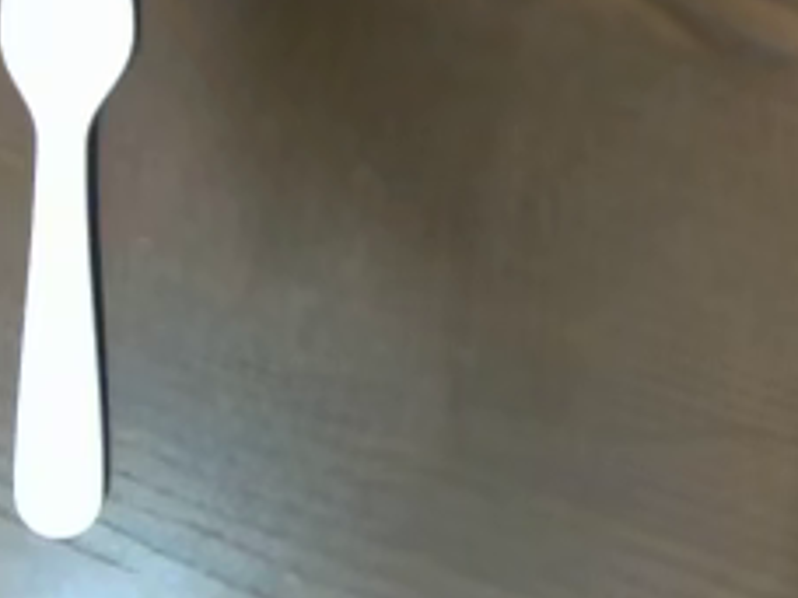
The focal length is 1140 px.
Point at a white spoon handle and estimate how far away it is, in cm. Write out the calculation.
Position in the image: (57, 386)
Edge pixels: (59, 127), (59, 536)
Apparent span = 536 - 127 = 409 px
True span ≈ 10.7 cm
Distance from the camera = focal length × true span / apparent span = 1140 × 10.7 / 409 = 29.8 cm
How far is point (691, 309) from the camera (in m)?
0.314
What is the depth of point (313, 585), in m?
0.304
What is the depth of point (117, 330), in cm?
29.9
